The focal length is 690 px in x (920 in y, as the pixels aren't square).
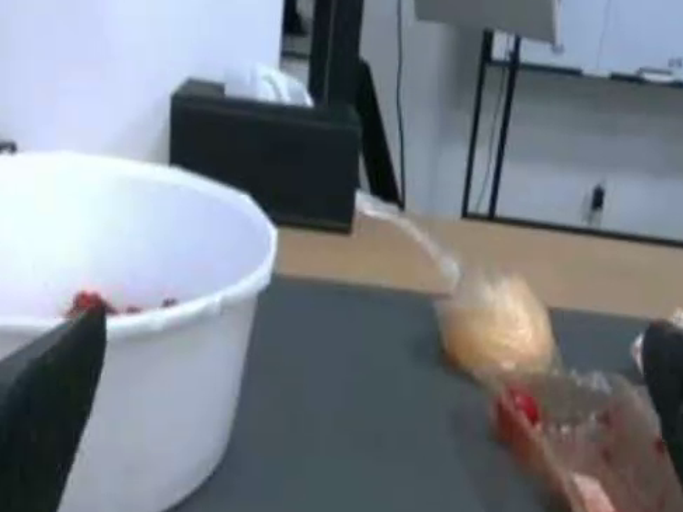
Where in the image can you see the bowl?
[32, 299]

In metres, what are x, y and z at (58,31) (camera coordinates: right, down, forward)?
(-0.335, -0.198, 0.817)

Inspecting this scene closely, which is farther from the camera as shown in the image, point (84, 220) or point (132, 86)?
point (132, 86)

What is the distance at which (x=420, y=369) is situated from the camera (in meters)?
0.50

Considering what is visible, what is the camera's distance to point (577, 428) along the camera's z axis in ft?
1.45

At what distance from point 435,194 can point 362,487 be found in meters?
2.96

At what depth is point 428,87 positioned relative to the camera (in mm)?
3169

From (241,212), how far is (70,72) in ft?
1.67

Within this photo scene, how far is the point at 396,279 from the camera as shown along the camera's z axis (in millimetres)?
658

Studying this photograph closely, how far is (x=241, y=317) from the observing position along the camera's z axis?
1.088ft

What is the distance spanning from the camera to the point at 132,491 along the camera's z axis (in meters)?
0.31

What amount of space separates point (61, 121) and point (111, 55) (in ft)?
0.29

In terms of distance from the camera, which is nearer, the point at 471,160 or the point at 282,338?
the point at 282,338

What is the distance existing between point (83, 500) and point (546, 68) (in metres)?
3.00

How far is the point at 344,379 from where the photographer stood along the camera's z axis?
47.1cm

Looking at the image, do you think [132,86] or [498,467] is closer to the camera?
[498,467]

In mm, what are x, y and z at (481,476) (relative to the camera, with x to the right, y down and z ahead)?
(83, 98, 399)

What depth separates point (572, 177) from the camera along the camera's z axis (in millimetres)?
3327
